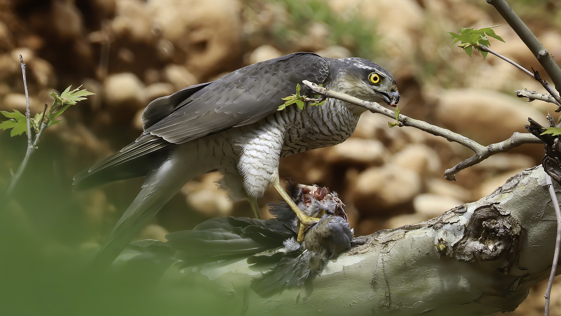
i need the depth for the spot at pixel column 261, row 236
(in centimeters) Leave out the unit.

61

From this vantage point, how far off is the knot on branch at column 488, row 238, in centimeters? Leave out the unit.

46

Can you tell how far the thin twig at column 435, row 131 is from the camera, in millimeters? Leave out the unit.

422

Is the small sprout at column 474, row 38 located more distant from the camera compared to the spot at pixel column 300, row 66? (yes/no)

No

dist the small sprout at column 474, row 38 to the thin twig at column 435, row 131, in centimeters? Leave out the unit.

10

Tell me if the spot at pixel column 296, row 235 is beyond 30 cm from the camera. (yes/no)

Yes

